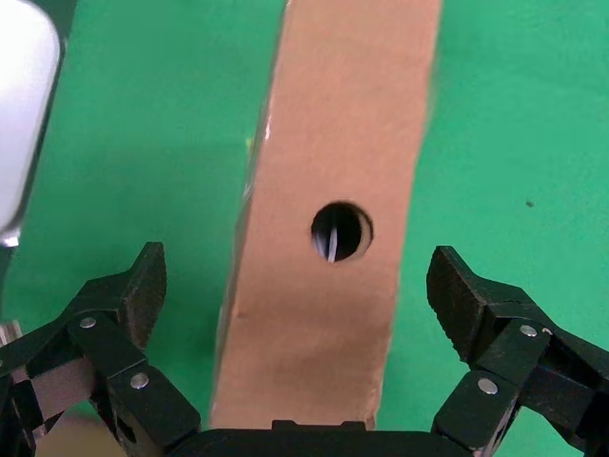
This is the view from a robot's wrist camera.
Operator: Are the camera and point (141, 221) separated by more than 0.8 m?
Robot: no
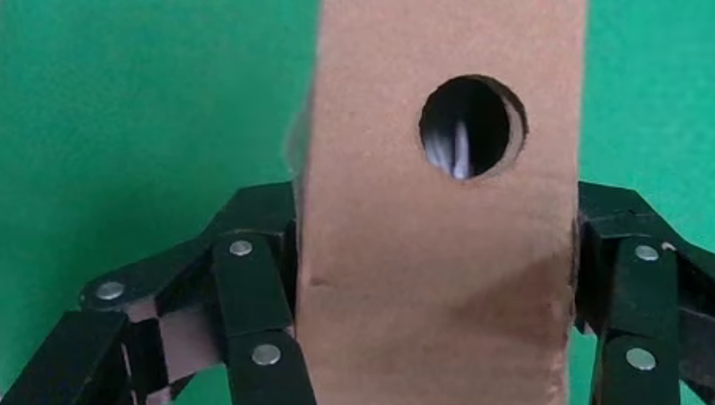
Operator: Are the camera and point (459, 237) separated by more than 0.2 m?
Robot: no
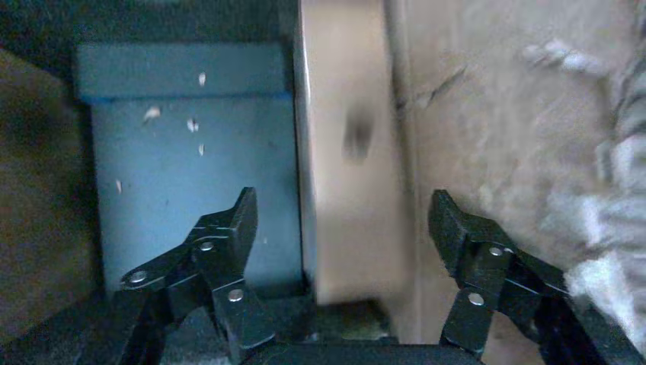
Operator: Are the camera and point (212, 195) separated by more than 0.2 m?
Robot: yes
